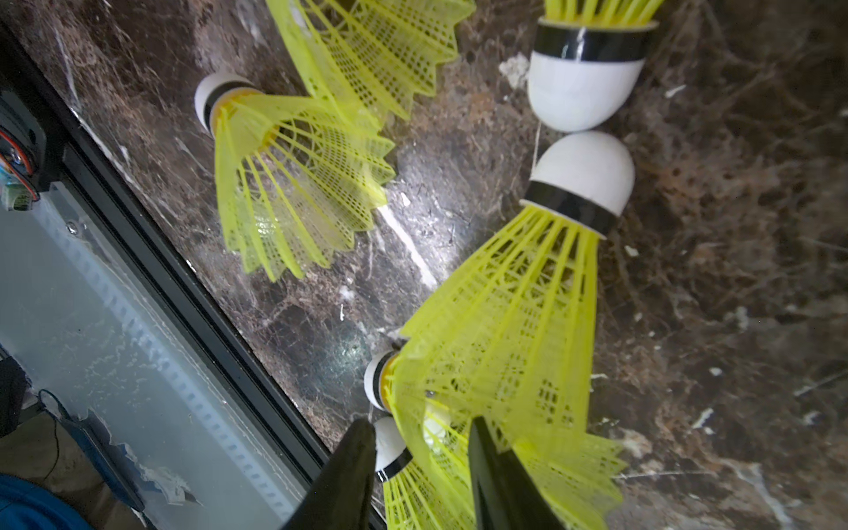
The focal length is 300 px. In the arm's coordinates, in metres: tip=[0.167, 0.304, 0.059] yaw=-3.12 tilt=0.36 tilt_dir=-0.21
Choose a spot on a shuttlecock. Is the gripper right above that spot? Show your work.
Shuttlecock: pixel (590, 50)
Spot straight below the gripper: (462, 339)
Error right in the image ≈ 0.031 m
Error up in the image ≈ 0.099 m
Image right, in the arm's axes = (cos(yaw), sin(yaw)) = (cos(-3.12), sin(-3.12)) = (-1.000, -0.022)
Image up, in the arm's axes = (-sin(yaw), cos(yaw)) = (0.022, -1.000)
Move = error right * image right + error up * image up = 0.031 * (-1.000, -0.022) + 0.099 * (0.022, -1.000) = (-0.029, -0.100) m
Target = tip + move = (0.167, 0.304) + (-0.029, -0.100) = (0.138, 0.204) m
Distance to move = sqrt((-0.029)^2 + (-0.100)^2) = 0.104 m
Lined up (within 0.02 m)? 0.104 >= 0.02, so no
